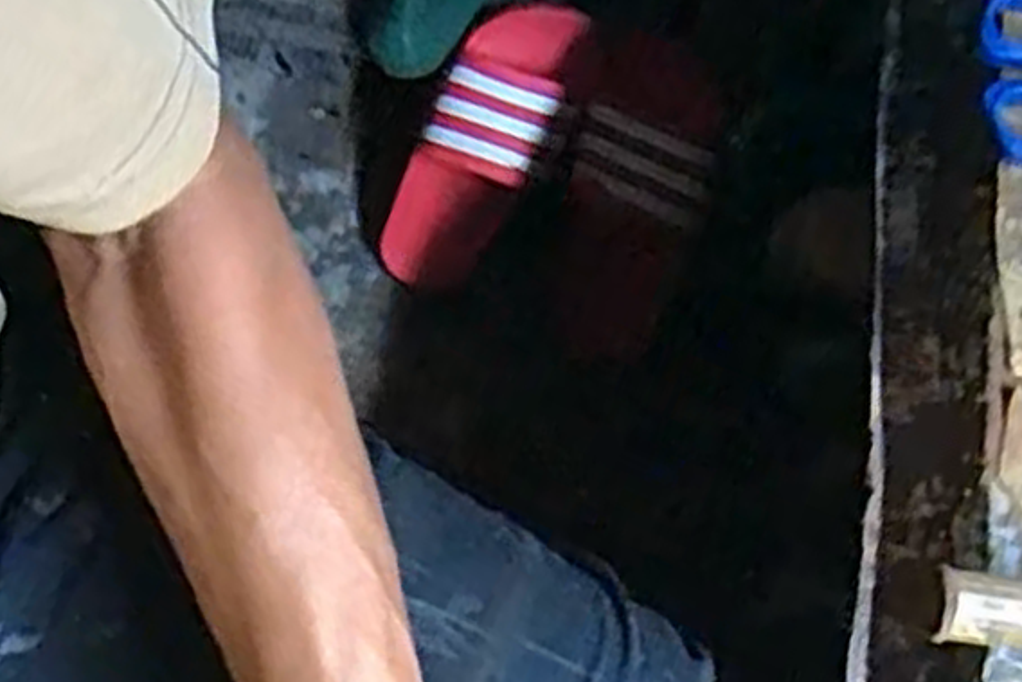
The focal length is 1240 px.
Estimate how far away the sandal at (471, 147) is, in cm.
99.2
